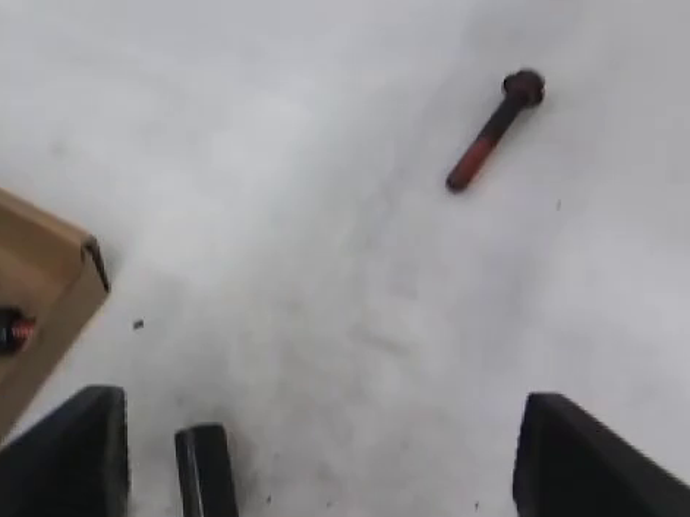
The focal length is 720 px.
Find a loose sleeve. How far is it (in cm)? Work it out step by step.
Position in the image: (205, 479)
Edge pixels: (179, 482), (232, 475)
Size in pixels = √((232 - 179)² + (482 - 475)²) = 53 px
True size ≈ 1.7 cm
Distance from the camera = focal length · true size / size in pixels = 720 · 1.7 / 53 = 23.1 cm
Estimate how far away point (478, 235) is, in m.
0.305
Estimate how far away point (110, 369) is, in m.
0.267
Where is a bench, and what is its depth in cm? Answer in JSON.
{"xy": [359, 298], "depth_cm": 28.7}
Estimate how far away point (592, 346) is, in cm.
28.4
